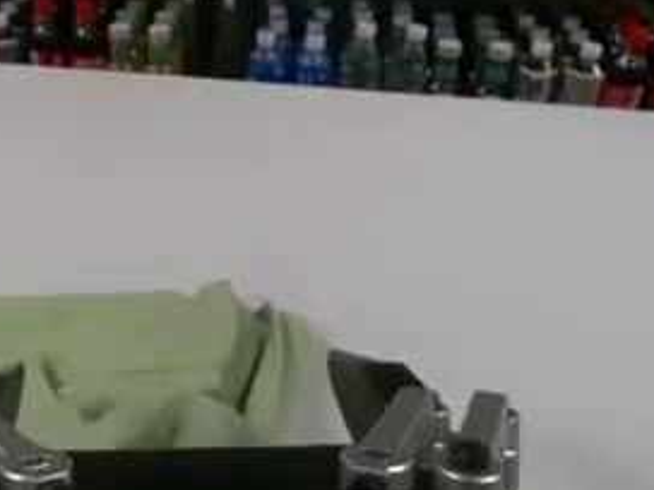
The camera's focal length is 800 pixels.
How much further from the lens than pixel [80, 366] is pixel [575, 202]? 6.7 in
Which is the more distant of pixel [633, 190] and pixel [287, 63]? Pixel [287, 63]
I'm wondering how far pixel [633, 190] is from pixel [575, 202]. 1.7 in
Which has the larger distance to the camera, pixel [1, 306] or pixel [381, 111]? Pixel [381, 111]
